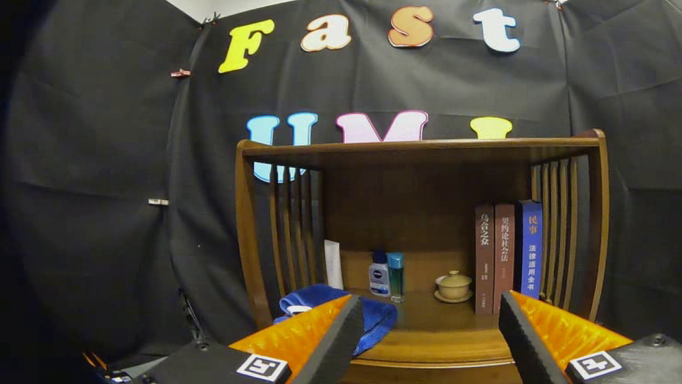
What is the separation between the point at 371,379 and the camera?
0.38m

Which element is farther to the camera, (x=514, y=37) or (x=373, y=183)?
(x=514, y=37)

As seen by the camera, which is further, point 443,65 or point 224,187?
point 224,187

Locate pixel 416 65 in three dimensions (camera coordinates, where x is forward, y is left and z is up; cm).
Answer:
(102.7, -26.9, 57.3)

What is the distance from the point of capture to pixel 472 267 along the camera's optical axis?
2.112 ft

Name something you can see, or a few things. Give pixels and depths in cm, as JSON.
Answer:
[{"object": "crumpled blue cloth", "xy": [376, 318], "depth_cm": 47.8}, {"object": "saucer", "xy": [453, 301], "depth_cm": 57.4}]

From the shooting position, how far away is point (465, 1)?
98.5cm

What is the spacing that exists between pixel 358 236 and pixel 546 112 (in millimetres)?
874

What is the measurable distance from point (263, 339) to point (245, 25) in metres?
1.64

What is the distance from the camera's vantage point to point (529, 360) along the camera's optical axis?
0.07 m

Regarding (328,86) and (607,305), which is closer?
(607,305)

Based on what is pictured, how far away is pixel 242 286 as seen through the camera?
125.1cm

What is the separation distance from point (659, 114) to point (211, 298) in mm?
1999

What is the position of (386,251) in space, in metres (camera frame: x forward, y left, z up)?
(0.718, -0.107, -0.172)

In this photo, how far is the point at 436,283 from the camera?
60.8 cm

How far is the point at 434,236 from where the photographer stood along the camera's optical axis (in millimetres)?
679

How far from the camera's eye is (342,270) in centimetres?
75.8

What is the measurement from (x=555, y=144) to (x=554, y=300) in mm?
364
